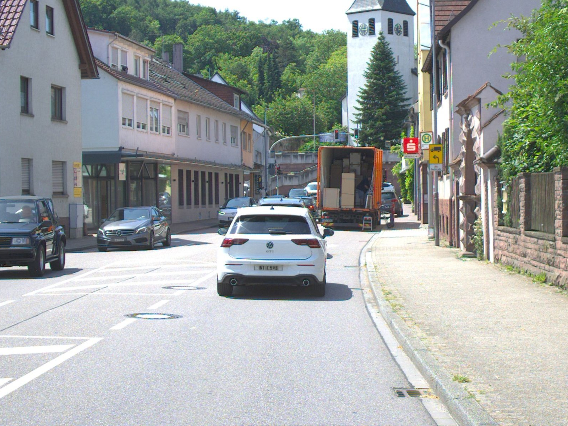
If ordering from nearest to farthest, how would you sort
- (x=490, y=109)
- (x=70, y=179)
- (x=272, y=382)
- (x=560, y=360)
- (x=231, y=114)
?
1. (x=272, y=382)
2. (x=560, y=360)
3. (x=490, y=109)
4. (x=70, y=179)
5. (x=231, y=114)

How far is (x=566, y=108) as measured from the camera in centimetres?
2022

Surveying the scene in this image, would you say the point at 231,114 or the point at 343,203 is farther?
the point at 231,114

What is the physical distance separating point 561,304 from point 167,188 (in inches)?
1857

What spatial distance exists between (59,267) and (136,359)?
14391mm

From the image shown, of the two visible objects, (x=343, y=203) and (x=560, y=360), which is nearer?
(x=560, y=360)

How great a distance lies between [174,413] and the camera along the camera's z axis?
29.2 ft

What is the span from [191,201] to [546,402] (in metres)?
59.3

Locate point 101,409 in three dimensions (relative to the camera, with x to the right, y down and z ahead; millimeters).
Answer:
(-1365, 1463, 9118)

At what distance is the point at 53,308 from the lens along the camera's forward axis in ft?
56.4

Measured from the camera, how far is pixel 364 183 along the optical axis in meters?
56.8

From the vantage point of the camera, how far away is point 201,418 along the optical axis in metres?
8.60

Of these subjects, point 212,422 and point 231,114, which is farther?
point 231,114

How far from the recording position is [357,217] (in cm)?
5714

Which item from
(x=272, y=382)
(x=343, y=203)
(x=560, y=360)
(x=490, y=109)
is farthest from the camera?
(x=343, y=203)

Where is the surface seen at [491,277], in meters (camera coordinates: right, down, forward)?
(3.76, 1.16, 21.97)

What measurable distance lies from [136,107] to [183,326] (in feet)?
137

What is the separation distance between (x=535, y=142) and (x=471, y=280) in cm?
289

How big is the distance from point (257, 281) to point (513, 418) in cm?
1079

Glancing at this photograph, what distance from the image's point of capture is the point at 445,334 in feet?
43.7

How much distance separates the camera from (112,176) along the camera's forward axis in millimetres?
59513

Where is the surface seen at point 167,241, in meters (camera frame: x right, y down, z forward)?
(-3.88, 0.95, 40.48)

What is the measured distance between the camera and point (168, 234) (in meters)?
40.5
